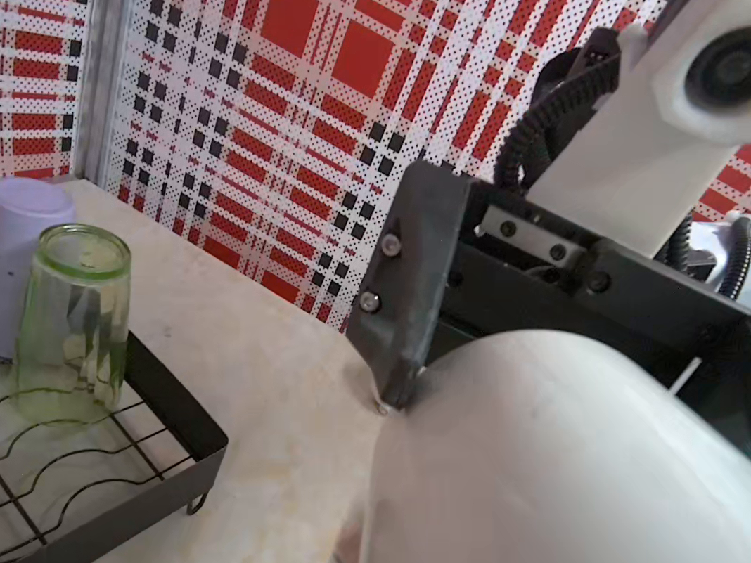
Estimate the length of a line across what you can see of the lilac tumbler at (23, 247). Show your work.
True span ≈ 14.7 cm
Edges: (4, 357), (35, 179)
Span in pixels = sqrt((35 - 4)^2 + (357 - 179)^2) = 181 px
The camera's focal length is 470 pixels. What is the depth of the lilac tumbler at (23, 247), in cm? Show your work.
Depth = focal length * true span / span in pixels = 470 * 14.7 / 181 = 38.2 cm
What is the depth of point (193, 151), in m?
0.76
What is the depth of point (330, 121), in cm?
68.4
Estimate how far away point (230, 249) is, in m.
0.81
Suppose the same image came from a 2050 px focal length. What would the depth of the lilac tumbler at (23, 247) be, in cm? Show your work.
Depth = focal length * true span / span in pixels = 2050 * 14.7 / 181 = 166.5 cm
